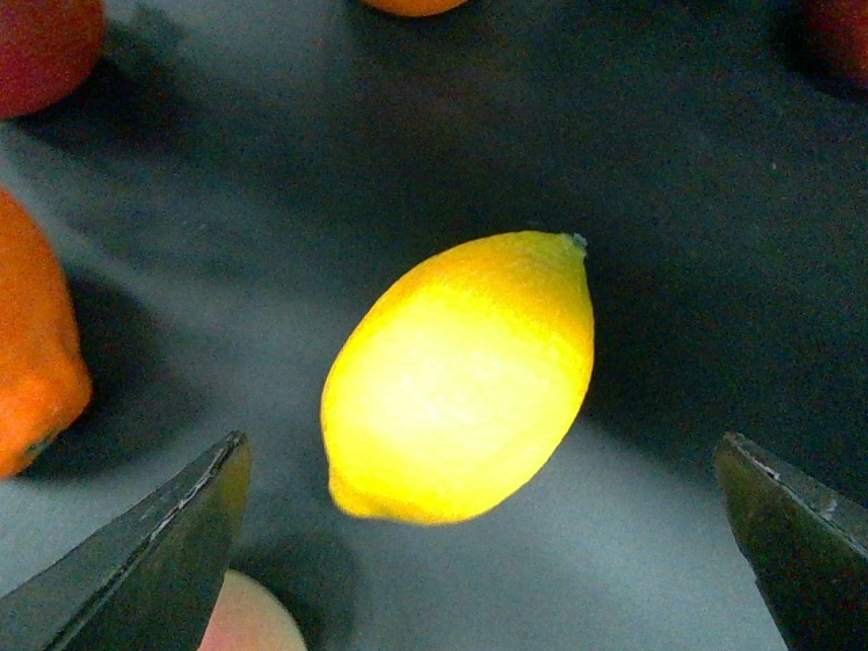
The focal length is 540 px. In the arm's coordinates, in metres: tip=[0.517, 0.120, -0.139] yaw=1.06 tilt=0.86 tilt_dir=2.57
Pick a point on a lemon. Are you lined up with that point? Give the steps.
Lemon: pixel (461, 380)
Spot straight below the gripper: (461, 463)
Gap right in the image ≈ 0.000 m
Gap up in the image ≈ 0.017 m
Image right, in the arm's axes = (cos(yaw), sin(yaw)) = (cos(1.06), sin(1.06)) = (0.489, 0.872)
Image up, in the arm's axes = (-sin(yaw), cos(yaw)) = (-0.872, 0.489)
Move = gap right * image right + gap up * image up = 0.000 * (0.489, 0.872) + 0.017 * (-0.872, 0.489) = (-0.015, 0.008) m
Target = tip + move = (0.517, 0.120) + (-0.015, 0.008) = (0.502, 0.128) m
Length of the move = sqrt((-0.015)^2 + 0.008^2) = 0.017 m
Lined up (within 0.02 m)? 0.017 < 0.02, so yes
